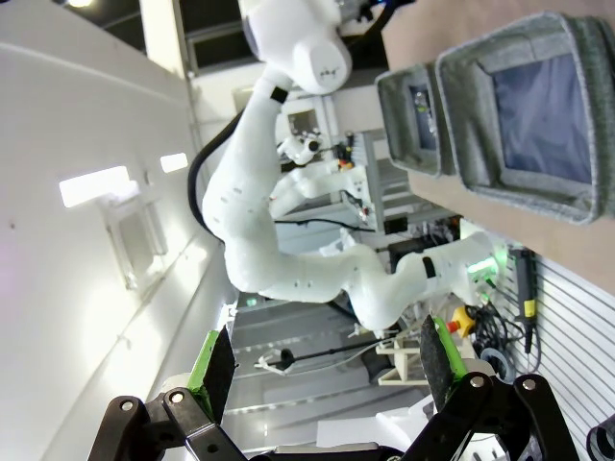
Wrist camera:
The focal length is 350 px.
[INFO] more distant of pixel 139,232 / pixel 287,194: Pixel 139,232
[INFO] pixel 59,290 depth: 5.4ft
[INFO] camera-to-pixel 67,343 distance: 5.3ft
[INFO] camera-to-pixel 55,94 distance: 5.9ft
